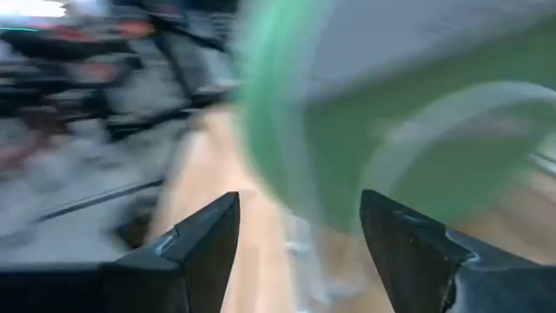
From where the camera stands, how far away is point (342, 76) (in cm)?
12.5

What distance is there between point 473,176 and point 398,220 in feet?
0.486

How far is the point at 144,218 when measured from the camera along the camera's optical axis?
1.296 ft

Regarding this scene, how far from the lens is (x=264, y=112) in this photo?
140 mm

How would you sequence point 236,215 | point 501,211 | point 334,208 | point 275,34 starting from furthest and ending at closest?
point 501,211 > point 334,208 > point 275,34 > point 236,215

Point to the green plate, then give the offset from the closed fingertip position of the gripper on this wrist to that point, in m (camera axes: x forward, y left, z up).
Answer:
(365,130), offset (0.036, -0.035, 0.032)

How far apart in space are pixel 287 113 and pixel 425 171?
101 mm

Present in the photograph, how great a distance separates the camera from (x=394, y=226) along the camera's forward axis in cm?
8.3

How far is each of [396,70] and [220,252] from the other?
10.9cm

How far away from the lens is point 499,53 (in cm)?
13.3

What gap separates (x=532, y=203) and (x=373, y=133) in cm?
19.3

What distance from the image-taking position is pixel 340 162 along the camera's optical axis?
0.153 metres

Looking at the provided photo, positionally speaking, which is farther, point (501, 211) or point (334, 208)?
point (501, 211)

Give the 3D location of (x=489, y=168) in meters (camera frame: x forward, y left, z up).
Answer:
(0.189, -0.145, -0.008)

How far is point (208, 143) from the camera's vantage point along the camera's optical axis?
538 mm

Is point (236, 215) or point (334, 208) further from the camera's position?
point (334, 208)

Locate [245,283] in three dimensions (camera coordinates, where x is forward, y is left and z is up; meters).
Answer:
(0.272, 0.031, -0.123)

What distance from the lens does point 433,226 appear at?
72 mm
